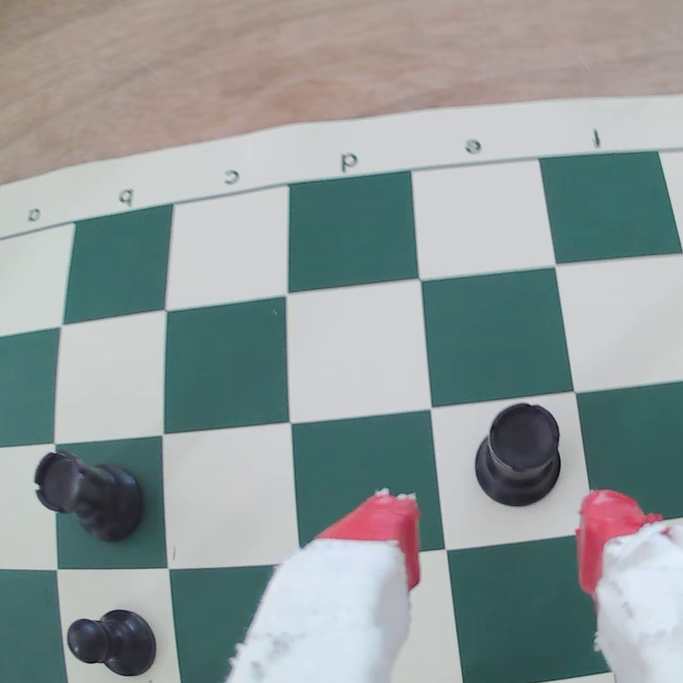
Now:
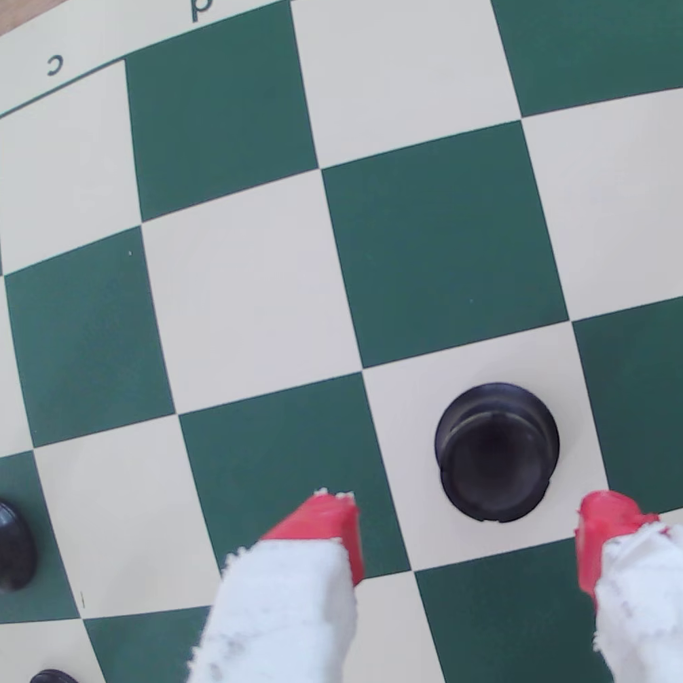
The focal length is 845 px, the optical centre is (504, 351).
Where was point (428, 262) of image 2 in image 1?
[484, 346]
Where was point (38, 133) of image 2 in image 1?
[212, 221]
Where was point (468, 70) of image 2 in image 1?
[523, 231]
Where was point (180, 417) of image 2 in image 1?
[293, 425]
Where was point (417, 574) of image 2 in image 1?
[448, 552]
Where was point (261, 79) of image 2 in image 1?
[385, 217]
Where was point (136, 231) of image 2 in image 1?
[282, 299]
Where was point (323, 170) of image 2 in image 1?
[422, 281]
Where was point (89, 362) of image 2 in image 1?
[227, 380]
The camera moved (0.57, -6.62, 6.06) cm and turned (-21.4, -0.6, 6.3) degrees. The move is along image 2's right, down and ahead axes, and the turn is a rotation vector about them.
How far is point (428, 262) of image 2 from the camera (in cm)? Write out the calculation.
In image 1: (484, 346)
Lens distortion: small
Corrected for the turn = (484, 346) rotated by (21.4, 0.6, -6.3) degrees = (473, 17)
Shift in y = 17 − 262 = -245 px
Pixels from centre = 17 − 351 = -334 px
Depth = (focal length × move down − pixels from centre × move ahead) ÷ shift = (845 × (-6.62) − (-334) × 6.06) ÷ (-245) = (-5593.9 − (-2024.04)) ÷ (-245) = -3569.86 ÷ (-245) = 14.6 cm
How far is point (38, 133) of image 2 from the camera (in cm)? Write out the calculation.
In image 1: (212, 221)
Lens distortion: too large to triangulate
Estimated depth ≈ 14.6 cm
